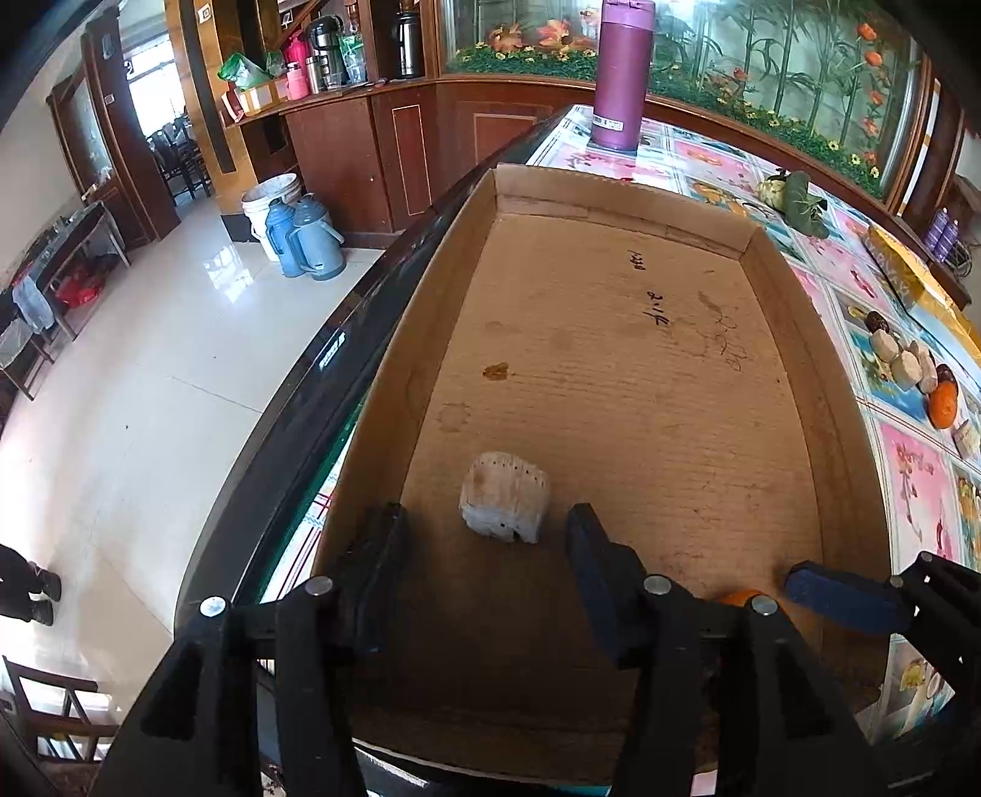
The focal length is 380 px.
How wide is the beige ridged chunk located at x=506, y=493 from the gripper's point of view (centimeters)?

3

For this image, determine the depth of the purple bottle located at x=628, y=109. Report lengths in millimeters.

322

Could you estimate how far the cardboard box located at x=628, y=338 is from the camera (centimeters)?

18

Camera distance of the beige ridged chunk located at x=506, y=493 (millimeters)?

111

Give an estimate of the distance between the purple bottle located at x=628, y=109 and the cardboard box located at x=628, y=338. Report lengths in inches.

15

